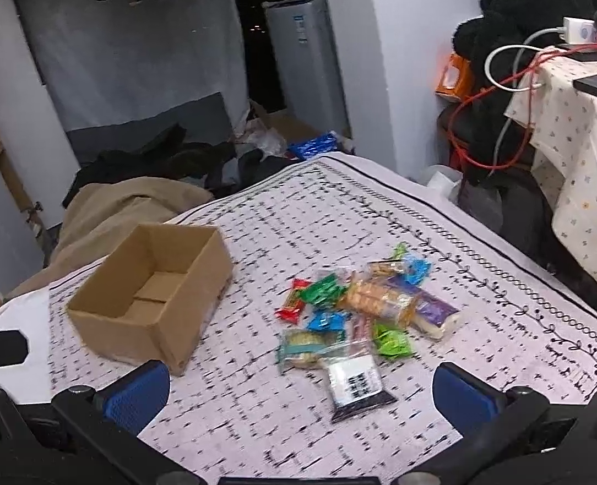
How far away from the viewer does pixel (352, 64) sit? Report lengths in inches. Approximately 44.8 inches
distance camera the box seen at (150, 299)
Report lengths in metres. Approximately 0.595 metres
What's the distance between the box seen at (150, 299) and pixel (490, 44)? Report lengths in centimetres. Approximately 92.9 centimetres
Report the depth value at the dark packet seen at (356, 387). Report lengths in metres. Approximately 0.392 metres
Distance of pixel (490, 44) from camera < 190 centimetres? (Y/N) Y
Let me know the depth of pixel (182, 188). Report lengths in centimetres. Approximately 120.1 centimetres
